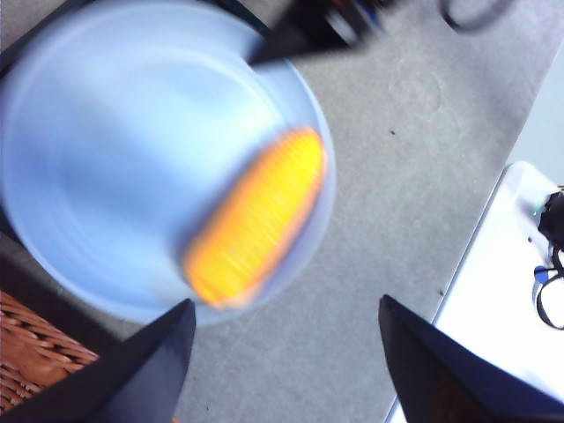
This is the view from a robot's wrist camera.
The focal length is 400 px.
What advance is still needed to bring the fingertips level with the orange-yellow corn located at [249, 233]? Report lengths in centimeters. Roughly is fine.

15 centimeters

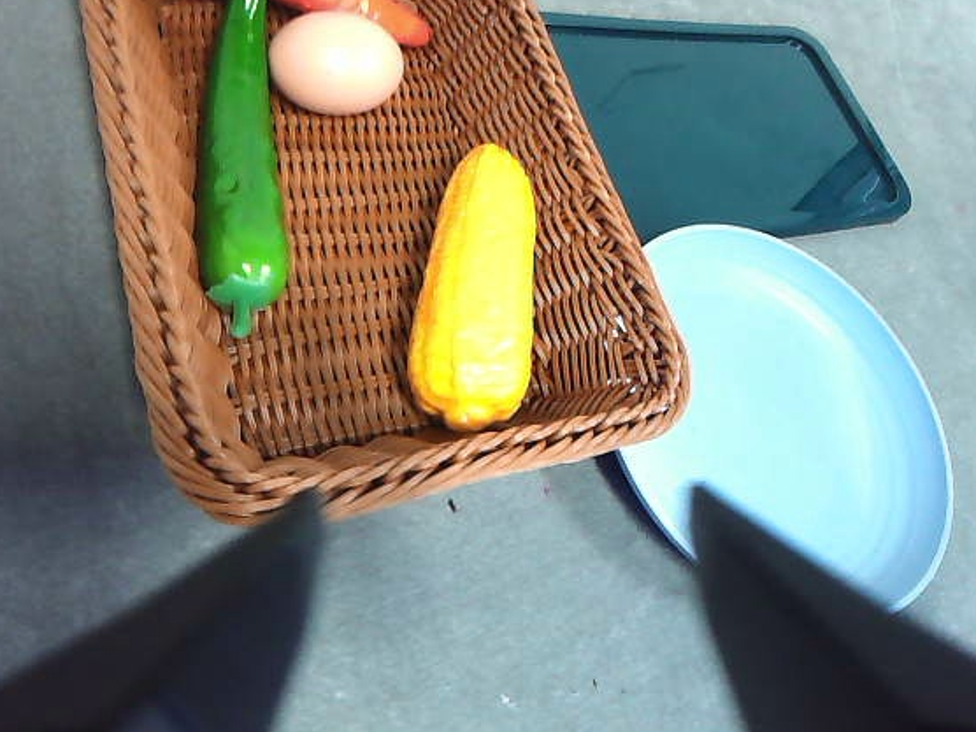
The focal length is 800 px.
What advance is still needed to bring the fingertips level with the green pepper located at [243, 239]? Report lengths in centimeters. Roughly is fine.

18 centimeters

